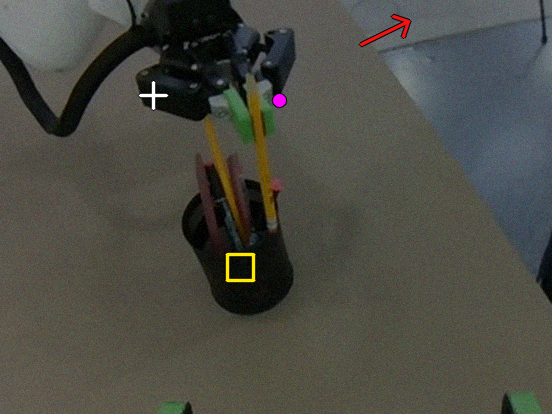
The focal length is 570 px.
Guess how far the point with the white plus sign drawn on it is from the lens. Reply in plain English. I'd estimate 17.1 in.
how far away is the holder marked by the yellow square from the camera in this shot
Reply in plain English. The depth is 18.6 in.
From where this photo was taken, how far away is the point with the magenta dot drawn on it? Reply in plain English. Looks like 28.6 in.
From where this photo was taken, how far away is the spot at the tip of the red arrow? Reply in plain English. Depth: 97.5 in.
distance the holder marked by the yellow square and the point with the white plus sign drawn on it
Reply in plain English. Close to 6.2 in.
